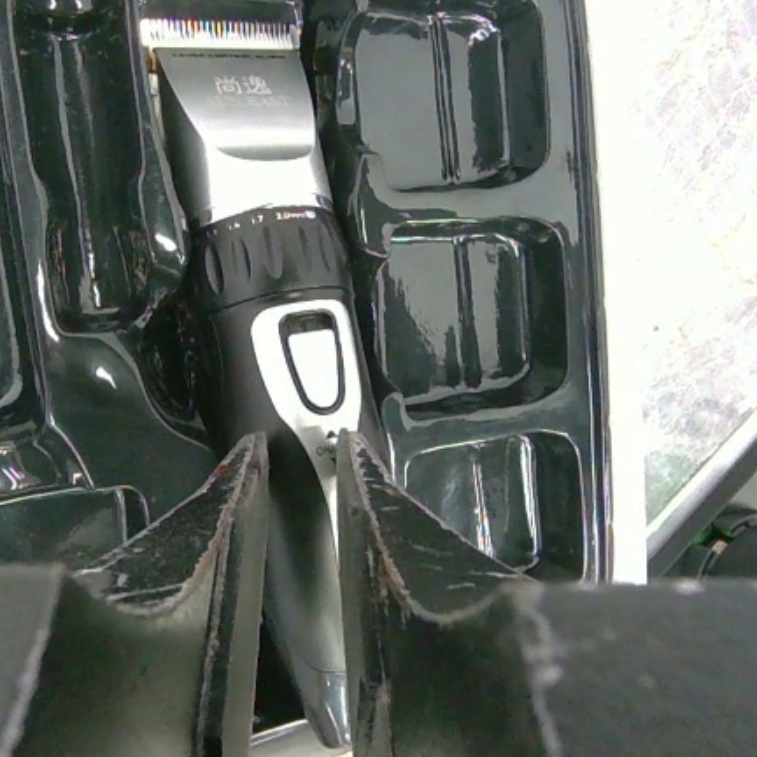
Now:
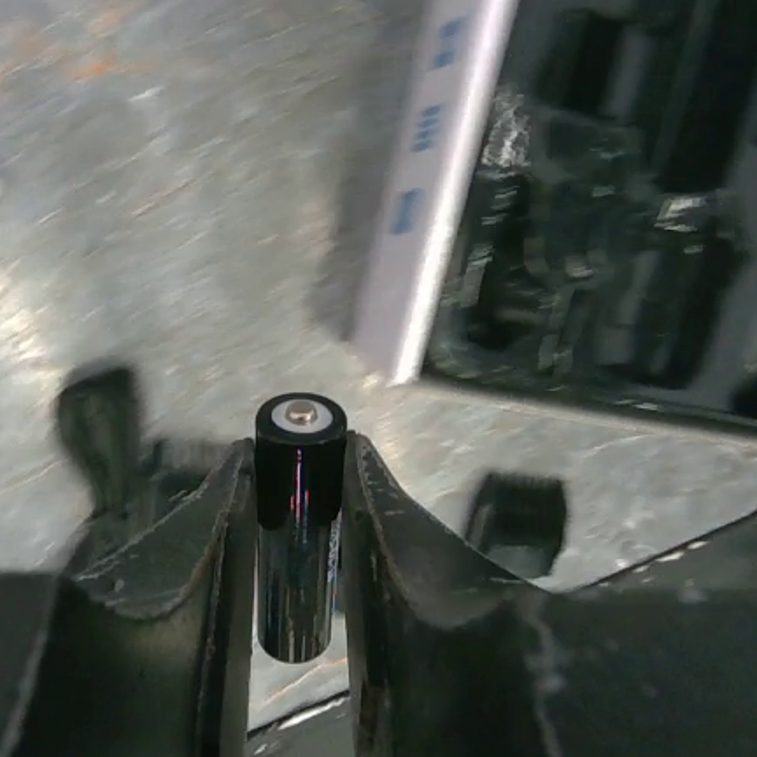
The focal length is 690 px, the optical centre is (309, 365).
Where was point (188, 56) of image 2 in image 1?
out of view
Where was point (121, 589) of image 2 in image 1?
on the gripper
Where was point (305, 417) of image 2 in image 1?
moved
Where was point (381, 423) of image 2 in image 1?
out of view
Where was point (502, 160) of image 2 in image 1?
out of view
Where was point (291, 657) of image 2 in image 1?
moved
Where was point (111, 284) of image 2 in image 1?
out of view
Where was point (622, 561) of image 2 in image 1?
out of view
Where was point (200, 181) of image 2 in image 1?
out of view
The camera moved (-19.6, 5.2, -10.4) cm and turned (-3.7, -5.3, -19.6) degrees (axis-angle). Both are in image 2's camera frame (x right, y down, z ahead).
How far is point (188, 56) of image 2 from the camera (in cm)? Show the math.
In image 1: out of view, so can't triangulate
Depth by eye ≈ 24.9 cm
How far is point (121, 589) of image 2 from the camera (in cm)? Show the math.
In image 1: it moves with the camera, so can't triangulate
Depth by eye ≈ 7.1 cm
